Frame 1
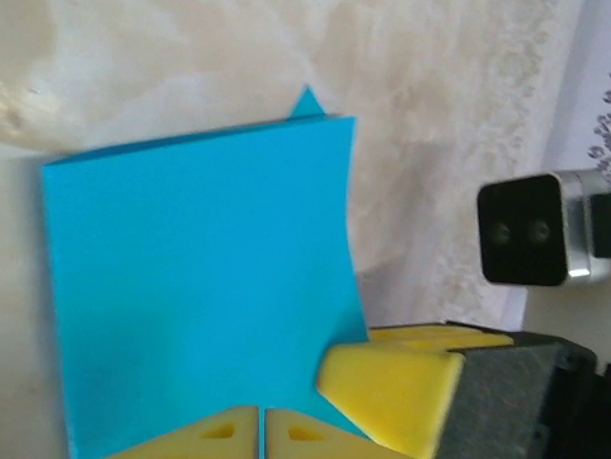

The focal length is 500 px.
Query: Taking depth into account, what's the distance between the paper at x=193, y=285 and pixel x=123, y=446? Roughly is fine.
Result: Somewhere around 0.04 m.
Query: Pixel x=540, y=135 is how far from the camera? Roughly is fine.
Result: I'd estimate 0.51 m.
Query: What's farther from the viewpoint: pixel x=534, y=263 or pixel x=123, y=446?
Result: Pixel x=534, y=263 is further.
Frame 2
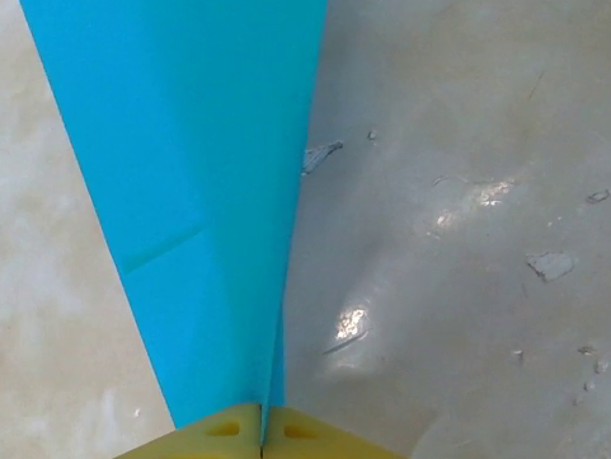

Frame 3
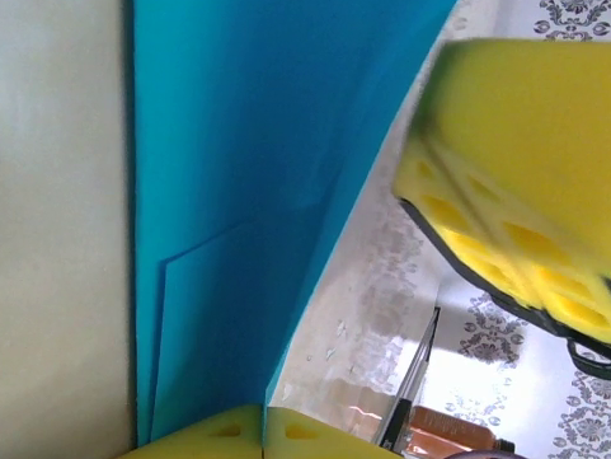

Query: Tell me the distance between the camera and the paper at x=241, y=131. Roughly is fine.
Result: Somewhere near 0.07 m.
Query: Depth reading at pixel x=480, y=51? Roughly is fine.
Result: The depth is 0.07 m.
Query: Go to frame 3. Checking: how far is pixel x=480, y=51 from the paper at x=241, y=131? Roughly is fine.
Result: Around 0.04 m, point to point.
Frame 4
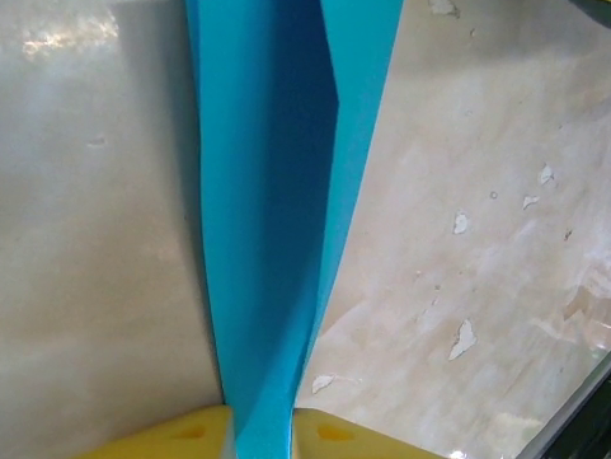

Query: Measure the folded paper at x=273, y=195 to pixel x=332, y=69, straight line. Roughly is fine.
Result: That's roughly 0.02 m.
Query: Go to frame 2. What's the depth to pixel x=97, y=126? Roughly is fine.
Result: Roughly 0.12 m.
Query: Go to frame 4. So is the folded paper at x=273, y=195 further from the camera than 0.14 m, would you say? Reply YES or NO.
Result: NO.
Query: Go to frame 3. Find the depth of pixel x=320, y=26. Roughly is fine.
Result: Its depth is about 0.08 m.
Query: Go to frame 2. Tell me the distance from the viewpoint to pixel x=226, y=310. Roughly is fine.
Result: 0.11 m or so.
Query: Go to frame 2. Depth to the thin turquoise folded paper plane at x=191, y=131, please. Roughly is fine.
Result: I'd estimate 0.12 m.
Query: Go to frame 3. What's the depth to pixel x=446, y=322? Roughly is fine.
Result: Approximately 0.67 m.
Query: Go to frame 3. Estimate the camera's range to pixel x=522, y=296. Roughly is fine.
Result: Around 0.11 m.
